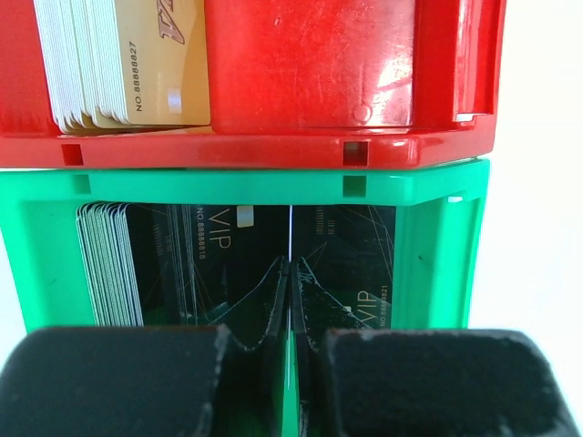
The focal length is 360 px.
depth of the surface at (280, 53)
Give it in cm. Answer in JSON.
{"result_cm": 16.8}

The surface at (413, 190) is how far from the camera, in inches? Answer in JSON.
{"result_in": 4.2}

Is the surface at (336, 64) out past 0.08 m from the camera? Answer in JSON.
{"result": true}

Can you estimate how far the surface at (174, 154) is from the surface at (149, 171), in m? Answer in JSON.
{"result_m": 0.012}

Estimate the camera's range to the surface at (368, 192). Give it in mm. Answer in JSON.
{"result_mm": 109}

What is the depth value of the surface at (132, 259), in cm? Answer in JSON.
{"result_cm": 16.0}

